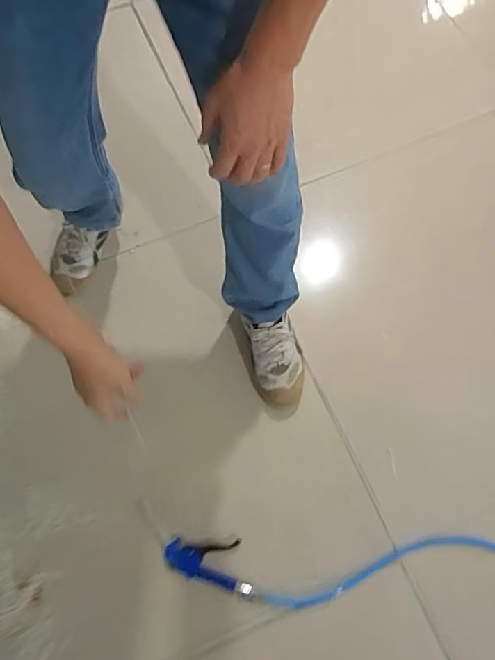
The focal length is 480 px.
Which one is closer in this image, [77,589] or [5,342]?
[77,589]

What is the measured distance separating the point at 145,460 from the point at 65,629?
31.7 cm

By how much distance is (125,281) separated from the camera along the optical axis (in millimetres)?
1086

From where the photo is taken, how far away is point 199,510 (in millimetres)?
905

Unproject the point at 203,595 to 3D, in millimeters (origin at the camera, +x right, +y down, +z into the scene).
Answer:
(-78, 469, 850)

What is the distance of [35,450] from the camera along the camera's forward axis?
950 millimetres

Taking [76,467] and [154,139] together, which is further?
[154,139]

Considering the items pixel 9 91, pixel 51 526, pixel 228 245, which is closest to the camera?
pixel 9 91

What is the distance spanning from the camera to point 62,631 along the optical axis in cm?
85.6

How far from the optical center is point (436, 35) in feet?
4.685

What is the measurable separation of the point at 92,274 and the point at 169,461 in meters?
0.449

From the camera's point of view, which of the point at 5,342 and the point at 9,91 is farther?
the point at 5,342

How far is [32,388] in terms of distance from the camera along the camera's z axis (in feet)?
3.258

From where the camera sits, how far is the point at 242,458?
37.50 inches

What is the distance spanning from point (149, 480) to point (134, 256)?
49.6cm

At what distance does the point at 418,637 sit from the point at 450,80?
1.431 metres

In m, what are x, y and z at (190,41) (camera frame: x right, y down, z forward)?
(-0.066, -0.334, 0.557)

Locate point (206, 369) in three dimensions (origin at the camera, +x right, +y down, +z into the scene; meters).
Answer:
(-0.087, 0.086, 1.032)

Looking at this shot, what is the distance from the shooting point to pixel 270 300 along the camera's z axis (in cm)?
87.3

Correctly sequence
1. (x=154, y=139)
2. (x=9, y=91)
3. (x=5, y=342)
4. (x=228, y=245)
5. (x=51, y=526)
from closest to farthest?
1. (x=9, y=91)
2. (x=228, y=245)
3. (x=51, y=526)
4. (x=5, y=342)
5. (x=154, y=139)

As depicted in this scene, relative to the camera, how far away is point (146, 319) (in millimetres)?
1067

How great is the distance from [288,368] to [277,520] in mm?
286

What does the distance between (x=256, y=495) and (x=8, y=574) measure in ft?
1.540
